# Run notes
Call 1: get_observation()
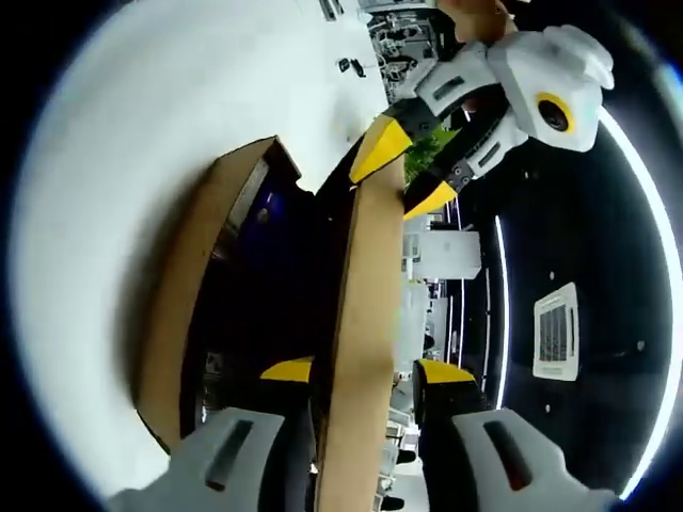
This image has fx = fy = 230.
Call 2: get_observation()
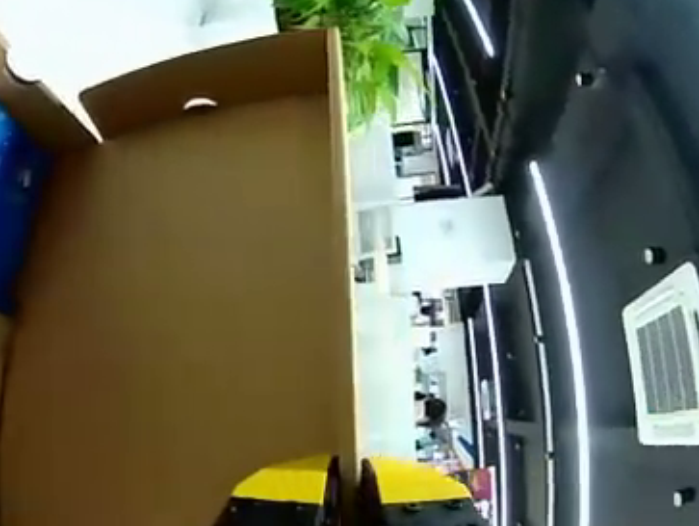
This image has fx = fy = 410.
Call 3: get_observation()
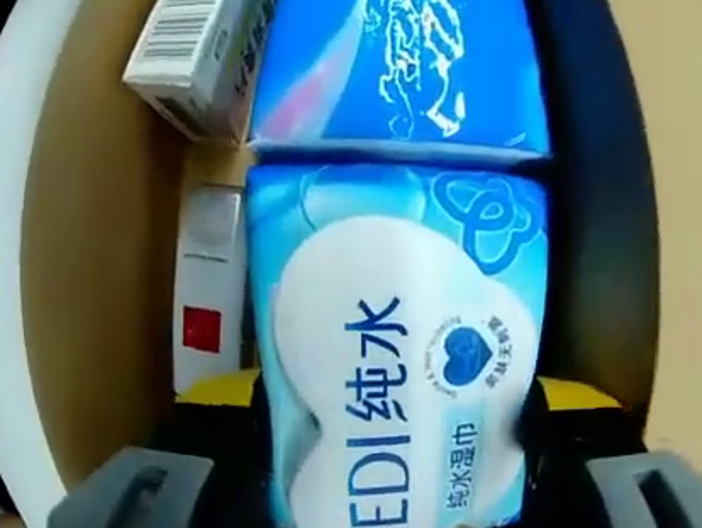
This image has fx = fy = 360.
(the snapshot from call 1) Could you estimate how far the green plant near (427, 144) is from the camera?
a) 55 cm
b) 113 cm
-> a)
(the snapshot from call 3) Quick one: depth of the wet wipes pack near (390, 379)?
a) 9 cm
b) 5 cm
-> a)
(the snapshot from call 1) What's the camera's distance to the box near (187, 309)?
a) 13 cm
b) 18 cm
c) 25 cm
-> a)
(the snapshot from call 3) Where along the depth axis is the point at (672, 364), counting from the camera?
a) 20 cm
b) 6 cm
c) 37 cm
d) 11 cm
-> b)
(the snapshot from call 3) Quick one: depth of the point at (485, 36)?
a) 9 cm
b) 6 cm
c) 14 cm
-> a)
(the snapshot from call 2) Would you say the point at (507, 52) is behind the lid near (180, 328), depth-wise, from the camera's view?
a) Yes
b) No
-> a)
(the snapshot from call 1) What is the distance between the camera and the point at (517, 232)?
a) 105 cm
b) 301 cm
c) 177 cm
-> b)
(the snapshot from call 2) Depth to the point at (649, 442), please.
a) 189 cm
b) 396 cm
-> a)
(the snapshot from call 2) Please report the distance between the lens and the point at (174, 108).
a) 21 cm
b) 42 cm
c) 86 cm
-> a)
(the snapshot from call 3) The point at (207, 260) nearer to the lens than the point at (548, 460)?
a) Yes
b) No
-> b)
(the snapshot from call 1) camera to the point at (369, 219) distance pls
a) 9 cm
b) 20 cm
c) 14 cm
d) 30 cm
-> c)
